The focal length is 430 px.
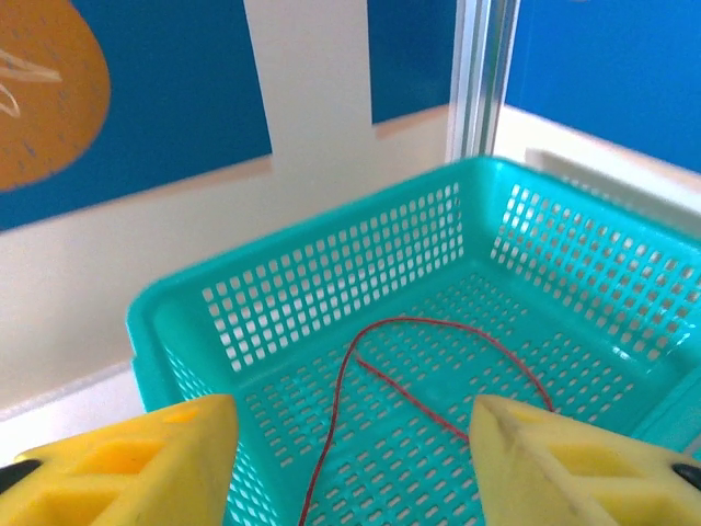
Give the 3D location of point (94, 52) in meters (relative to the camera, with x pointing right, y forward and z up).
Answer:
(-0.174, 0.292, 0.145)

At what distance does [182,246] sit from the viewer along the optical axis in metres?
0.400

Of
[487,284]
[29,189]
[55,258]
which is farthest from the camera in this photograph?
[487,284]

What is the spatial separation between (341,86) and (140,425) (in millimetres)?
374

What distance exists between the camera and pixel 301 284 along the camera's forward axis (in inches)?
13.79

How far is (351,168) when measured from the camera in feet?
1.474

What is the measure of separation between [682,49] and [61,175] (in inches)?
18.11

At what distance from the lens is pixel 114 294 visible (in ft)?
1.285

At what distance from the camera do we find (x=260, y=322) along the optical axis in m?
0.341

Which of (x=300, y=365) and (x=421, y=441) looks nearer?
(x=421, y=441)

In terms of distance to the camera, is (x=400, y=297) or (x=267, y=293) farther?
(x=400, y=297)

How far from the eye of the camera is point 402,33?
1.303 feet

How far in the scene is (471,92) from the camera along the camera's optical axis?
453 mm

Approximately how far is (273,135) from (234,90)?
5.2 cm

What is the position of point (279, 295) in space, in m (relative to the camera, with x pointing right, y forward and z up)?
(-0.054, 0.343, -0.026)

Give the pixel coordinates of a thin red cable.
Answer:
(439, 322)

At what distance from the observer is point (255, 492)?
0.259m

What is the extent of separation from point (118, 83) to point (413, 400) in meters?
0.318
